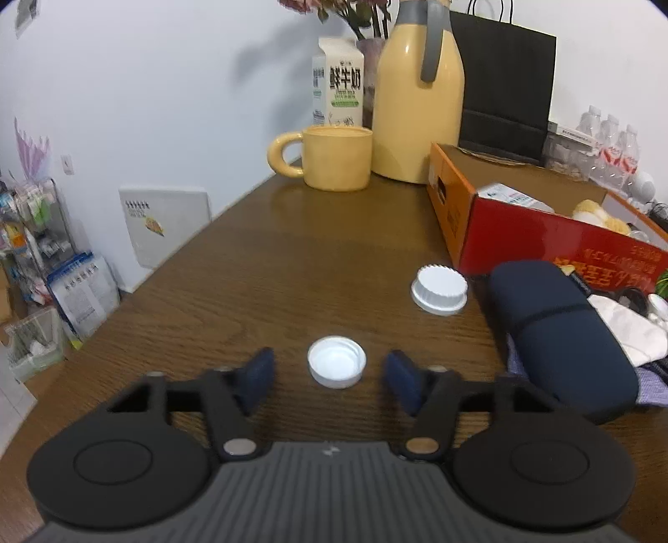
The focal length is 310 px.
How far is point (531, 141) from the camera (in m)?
0.459
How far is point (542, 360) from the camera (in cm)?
13.4
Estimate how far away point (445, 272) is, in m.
0.218
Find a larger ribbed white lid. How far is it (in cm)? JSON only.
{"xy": [440, 287], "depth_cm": 20.5}
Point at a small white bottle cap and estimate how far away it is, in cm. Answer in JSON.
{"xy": [336, 366], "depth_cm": 15.7}
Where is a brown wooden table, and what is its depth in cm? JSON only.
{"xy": [271, 267], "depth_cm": 25.0}
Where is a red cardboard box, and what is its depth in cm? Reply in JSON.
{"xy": [522, 233], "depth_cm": 21.0}
